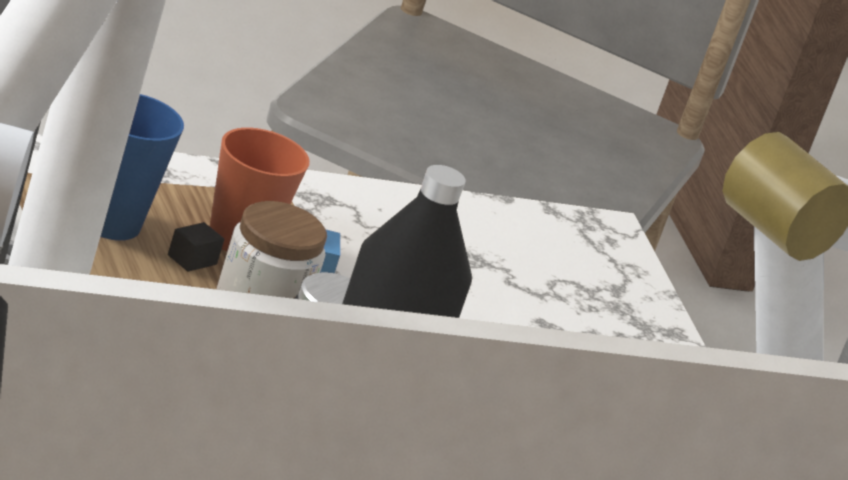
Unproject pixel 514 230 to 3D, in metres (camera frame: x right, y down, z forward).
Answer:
(0.086, -0.009, 2.839)

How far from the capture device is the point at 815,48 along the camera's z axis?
13.541ft

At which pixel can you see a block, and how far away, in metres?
(195, 246), 2.582 metres

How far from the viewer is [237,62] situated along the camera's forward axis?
449.5 cm

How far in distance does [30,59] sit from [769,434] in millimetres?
574

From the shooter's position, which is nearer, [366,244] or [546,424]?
[546,424]

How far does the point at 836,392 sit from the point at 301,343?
0.36m

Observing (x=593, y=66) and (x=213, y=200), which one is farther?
(x=593, y=66)

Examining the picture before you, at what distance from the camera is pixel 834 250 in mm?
4533

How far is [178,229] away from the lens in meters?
2.60

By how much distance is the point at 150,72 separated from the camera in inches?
172.69

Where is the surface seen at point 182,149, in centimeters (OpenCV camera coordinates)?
(-34.2, -12.8, 421.5)

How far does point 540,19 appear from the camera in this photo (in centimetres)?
365.6

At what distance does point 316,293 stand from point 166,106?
278mm

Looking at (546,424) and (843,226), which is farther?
(843,226)

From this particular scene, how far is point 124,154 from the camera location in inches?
100.48

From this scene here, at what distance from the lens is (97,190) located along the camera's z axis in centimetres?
185.3

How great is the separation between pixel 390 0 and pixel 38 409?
309.3 cm

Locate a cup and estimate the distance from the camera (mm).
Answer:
(254, 175), 2593 mm
